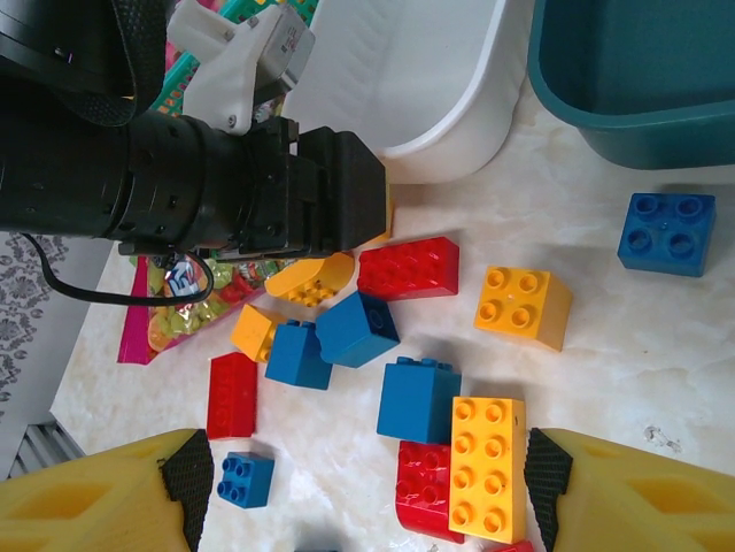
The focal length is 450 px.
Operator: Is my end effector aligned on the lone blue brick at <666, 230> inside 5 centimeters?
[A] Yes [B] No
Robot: B
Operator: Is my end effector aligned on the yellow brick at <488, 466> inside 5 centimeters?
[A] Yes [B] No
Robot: B
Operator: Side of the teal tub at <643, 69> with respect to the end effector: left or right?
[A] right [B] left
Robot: A
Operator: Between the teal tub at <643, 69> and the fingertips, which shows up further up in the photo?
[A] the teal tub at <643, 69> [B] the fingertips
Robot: A
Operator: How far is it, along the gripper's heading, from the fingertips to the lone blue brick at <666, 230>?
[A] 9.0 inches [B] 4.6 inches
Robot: B
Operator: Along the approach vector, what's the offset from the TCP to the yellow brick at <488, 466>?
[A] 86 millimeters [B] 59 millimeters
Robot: A
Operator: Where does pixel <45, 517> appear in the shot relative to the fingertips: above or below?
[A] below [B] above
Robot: A
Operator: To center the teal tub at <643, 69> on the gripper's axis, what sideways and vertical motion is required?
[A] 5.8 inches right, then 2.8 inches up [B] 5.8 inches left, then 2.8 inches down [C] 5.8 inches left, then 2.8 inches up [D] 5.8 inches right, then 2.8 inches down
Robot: A
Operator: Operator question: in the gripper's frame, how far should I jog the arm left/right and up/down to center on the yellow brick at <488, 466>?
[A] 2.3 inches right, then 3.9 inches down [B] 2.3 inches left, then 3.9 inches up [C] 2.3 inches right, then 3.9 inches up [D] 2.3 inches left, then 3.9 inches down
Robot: A
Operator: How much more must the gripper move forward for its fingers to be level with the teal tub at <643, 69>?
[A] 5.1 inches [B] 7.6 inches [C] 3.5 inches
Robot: B
